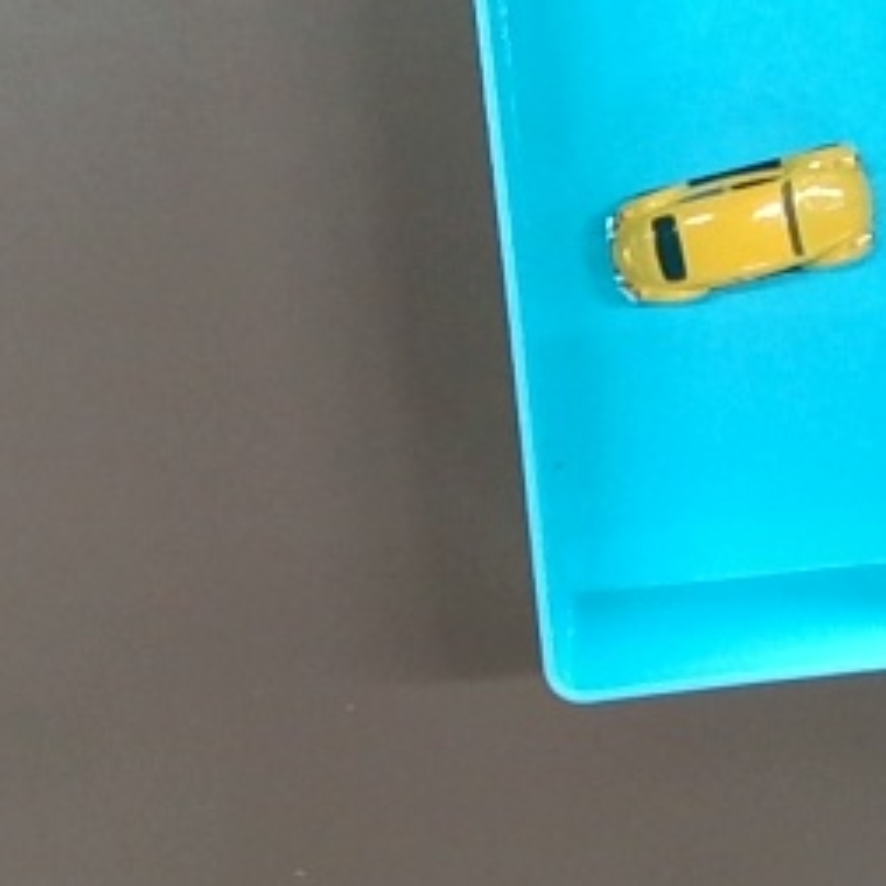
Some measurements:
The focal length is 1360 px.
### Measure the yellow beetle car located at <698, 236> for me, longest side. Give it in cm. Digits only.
10.5

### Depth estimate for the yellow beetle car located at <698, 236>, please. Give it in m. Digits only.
0.537

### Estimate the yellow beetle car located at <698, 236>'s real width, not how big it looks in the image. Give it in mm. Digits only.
45

